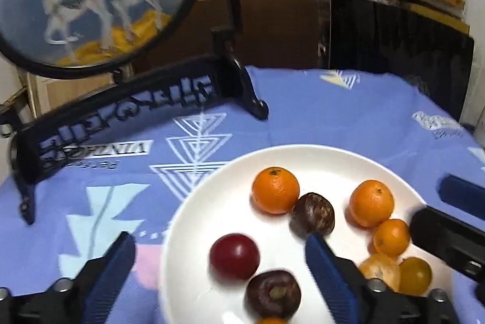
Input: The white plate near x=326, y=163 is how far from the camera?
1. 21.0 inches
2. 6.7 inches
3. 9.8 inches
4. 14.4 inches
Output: 3.
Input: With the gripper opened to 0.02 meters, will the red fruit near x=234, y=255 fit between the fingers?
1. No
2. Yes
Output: 1.
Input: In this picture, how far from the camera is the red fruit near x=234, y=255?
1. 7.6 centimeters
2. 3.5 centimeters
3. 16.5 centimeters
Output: 3.
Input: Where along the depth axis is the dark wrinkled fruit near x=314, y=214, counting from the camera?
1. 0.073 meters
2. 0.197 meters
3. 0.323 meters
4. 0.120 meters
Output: 2.
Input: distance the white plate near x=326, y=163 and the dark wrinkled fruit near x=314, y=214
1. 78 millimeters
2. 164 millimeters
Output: 1.
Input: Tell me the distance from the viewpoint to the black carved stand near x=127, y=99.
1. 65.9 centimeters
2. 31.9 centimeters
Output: 2.
